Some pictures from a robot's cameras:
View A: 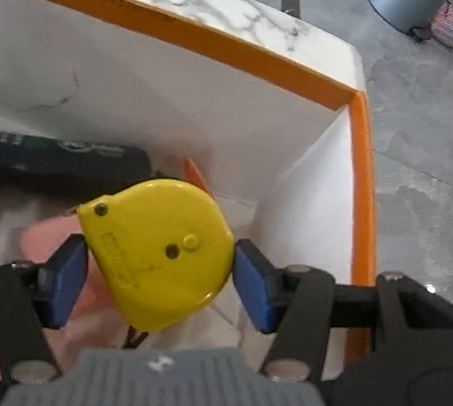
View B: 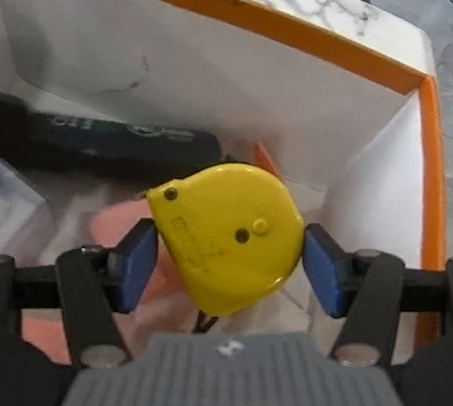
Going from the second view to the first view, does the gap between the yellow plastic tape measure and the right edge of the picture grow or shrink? Grow.
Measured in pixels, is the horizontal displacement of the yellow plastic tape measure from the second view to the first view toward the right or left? Left.
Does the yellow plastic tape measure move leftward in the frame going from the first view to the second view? No.
